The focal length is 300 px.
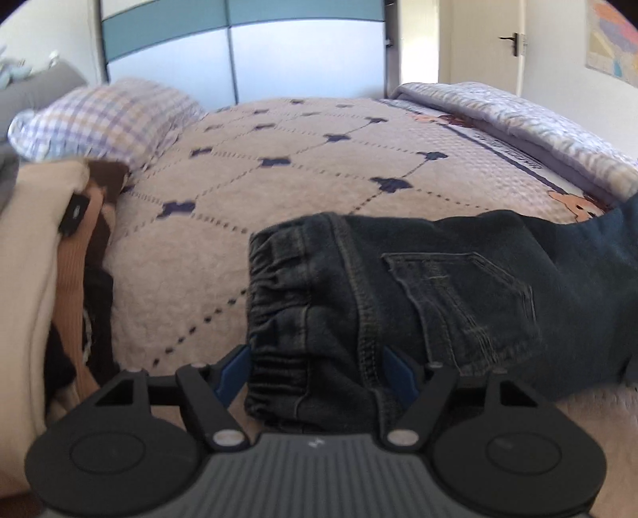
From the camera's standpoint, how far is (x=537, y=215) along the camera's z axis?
13.11 inches

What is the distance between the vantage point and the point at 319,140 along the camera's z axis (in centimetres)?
59.8

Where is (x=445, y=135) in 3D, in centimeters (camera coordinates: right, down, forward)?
(32.6, -36.5, 63.6)

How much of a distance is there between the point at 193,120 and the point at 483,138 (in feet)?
3.078

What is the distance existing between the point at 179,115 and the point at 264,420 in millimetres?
972

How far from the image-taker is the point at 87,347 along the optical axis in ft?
0.557

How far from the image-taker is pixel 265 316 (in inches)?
6.39

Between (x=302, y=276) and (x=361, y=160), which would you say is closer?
(x=302, y=276)

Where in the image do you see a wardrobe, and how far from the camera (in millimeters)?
[239,48], 1175 millimeters

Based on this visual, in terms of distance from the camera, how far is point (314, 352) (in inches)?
5.76

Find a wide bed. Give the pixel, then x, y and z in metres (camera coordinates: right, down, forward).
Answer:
(266, 193), at (-0.069, -0.121, 0.397)

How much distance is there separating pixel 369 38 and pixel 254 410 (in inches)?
72.56

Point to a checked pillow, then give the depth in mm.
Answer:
(99, 116), 458 mm

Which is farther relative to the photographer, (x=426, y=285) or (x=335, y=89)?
(x=335, y=89)

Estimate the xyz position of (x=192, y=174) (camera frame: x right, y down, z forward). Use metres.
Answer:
(-0.227, -0.194, 0.490)

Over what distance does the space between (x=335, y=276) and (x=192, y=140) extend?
2.351 feet

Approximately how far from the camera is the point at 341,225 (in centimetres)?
20.3

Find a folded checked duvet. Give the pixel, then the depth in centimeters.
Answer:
[518, 123], 54.1 centimeters

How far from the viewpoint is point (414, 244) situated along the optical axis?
218 mm

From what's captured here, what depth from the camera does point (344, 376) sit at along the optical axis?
0.472ft

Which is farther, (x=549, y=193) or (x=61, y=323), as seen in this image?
(x=549, y=193)
